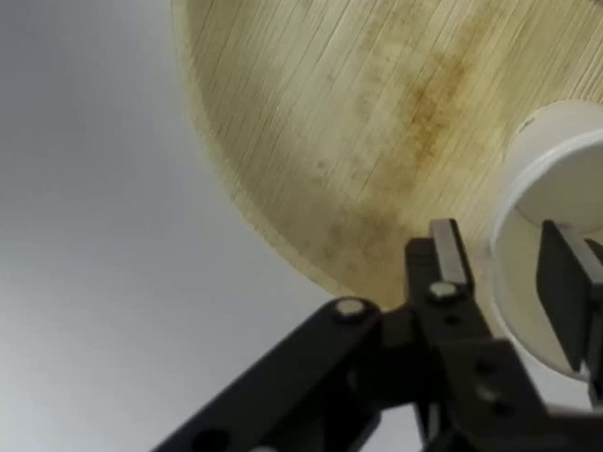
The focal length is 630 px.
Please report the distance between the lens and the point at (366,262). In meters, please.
0.272 meters
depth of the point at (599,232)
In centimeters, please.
25.4 centimeters
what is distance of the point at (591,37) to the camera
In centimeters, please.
22.6 centimeters
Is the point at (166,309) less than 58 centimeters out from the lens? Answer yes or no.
Yes
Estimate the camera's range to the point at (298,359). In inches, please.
4.2 inches
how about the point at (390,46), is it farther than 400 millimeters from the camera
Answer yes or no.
No
